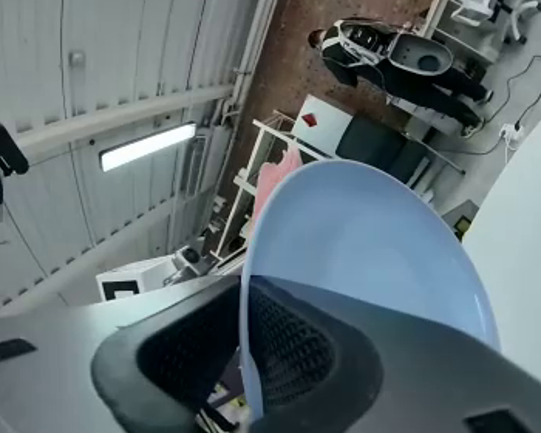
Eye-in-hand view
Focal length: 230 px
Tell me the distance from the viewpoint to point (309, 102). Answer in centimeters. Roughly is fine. 224cm
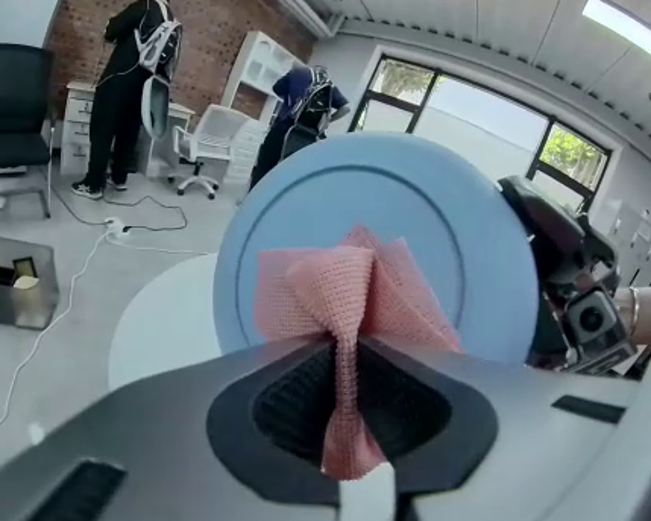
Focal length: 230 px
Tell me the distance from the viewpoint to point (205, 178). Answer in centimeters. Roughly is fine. 211cm
